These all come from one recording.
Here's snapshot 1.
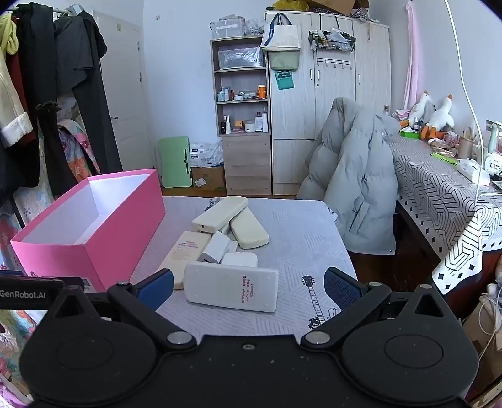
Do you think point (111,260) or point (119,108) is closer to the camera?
That's point (111,260).
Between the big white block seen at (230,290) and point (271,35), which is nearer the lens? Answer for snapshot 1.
I'd say the big white block seen at (230,290).
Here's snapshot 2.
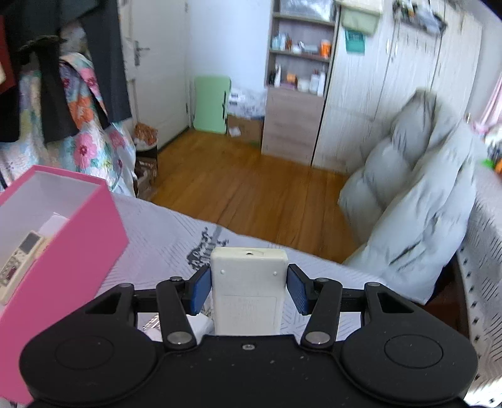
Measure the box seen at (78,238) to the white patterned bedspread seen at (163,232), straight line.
Somewhere around 14 cm.
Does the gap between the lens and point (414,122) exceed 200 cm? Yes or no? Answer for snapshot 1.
no
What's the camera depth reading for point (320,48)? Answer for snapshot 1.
It's roughly 149 cm from the lens.
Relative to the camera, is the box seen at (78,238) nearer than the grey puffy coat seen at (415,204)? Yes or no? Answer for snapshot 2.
yes
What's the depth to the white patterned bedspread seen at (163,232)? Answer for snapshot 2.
It's about 33 cm away.
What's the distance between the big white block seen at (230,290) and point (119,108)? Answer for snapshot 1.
Looks like 216 cm.
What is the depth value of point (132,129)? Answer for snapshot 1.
200 cm from the camera.
